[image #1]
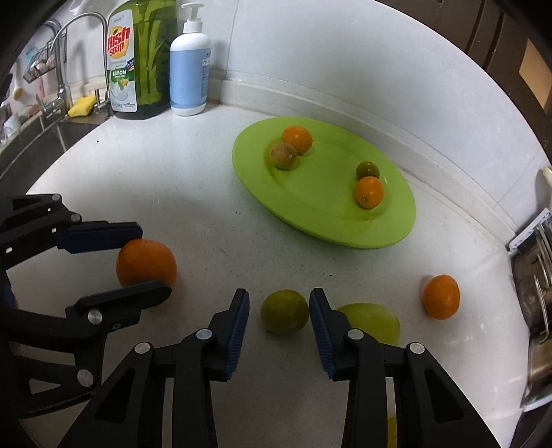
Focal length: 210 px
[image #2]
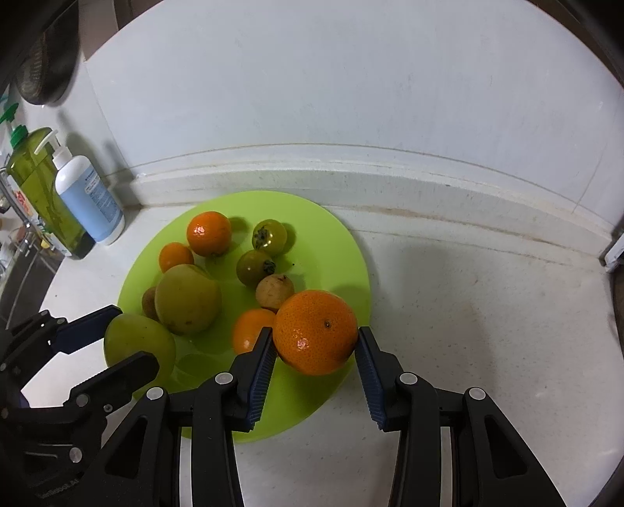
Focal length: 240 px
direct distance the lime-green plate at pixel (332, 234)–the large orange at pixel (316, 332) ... 10.7 centimeters
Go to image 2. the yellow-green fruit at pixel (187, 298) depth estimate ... 13.7 centimeters
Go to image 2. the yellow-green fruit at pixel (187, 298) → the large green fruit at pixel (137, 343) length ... 4.5 centimeters
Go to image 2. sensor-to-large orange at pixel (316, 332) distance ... 10.1 centimeters
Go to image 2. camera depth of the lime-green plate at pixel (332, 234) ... 19.2 centimeters
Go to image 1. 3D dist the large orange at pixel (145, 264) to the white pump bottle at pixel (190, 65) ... 26.9 centimeters
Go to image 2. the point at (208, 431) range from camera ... 5.3 centimeters
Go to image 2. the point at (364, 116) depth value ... 16.7 centimeters
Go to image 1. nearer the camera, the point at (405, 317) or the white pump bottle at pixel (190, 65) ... the point at (405, 317)
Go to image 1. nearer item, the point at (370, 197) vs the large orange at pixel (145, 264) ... the large orange at pixel (145, 264)
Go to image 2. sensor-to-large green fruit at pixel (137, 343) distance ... 10.6 centimeters
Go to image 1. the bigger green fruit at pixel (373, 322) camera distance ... 10.5 centimeters
